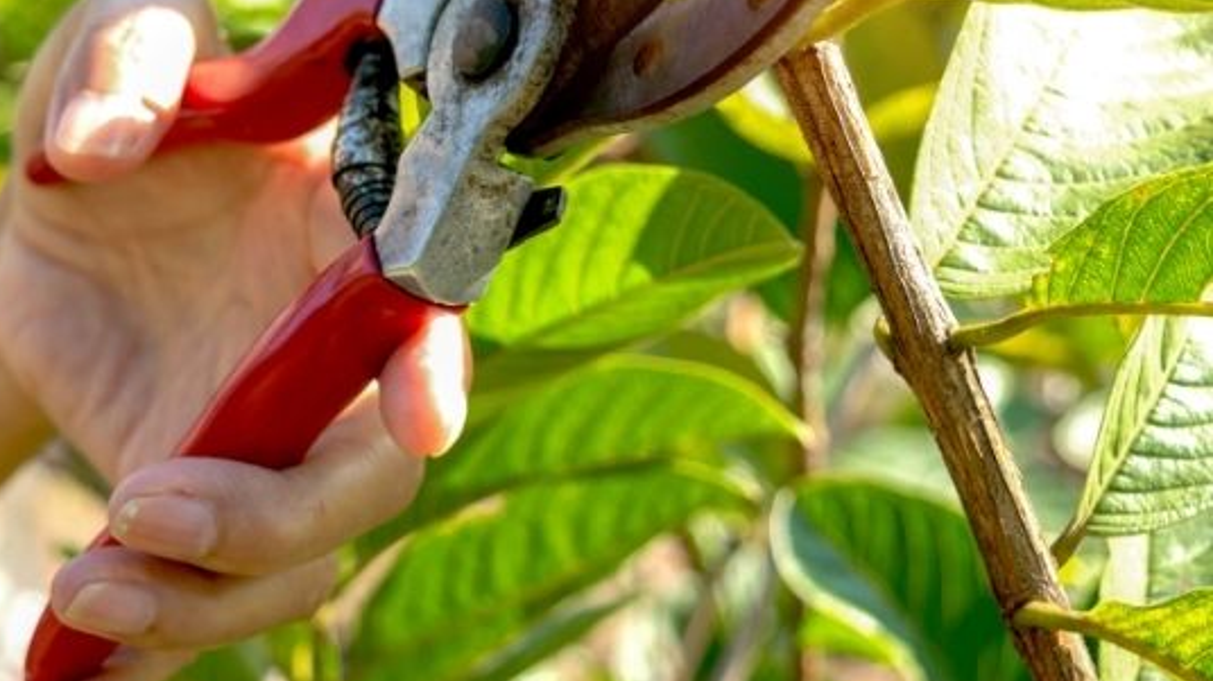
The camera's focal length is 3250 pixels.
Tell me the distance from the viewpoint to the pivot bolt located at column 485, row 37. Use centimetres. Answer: Approximately 48.9cm.
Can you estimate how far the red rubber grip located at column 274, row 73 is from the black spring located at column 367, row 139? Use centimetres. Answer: Approximately 4.7cm.
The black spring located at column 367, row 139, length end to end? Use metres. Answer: Approximately 0.031m.
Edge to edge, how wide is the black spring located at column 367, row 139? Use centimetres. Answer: Approximately 1.1cm.
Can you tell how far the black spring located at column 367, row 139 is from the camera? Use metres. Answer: Approximately 0.523m.
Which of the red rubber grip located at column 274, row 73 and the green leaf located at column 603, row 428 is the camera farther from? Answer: The green leaf.
